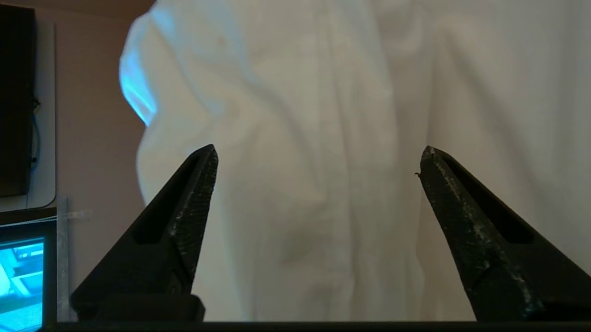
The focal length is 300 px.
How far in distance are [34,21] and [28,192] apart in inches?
43.97

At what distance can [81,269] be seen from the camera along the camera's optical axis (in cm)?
129.7

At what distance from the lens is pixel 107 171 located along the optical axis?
1.555m

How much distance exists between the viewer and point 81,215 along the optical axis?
1.405 m

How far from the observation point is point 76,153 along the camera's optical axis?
5.051 feet

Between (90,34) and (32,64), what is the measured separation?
477 millimetres

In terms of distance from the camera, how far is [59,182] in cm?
143.7

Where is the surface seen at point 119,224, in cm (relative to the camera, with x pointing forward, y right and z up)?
(144.9, -87.1, -28.2)

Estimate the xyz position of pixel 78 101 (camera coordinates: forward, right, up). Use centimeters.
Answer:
(168.9, -125.3, 37.6)

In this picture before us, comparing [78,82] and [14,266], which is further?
[78,82]

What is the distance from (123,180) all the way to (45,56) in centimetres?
93.4

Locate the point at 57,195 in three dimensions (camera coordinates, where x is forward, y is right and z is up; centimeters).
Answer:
(140.7, -114.4, -13.6)

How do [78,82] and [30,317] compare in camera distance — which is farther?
[78,82]

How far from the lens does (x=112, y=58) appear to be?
6.323 ft

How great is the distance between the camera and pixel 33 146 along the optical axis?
1.466 m

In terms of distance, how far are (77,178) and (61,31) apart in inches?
42.64

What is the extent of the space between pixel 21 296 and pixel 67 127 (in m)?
0.831

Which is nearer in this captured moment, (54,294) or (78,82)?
(54,294)

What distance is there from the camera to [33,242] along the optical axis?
135.9cm

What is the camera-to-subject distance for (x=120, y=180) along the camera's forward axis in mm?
1558

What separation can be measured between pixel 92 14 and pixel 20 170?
4.073 feet
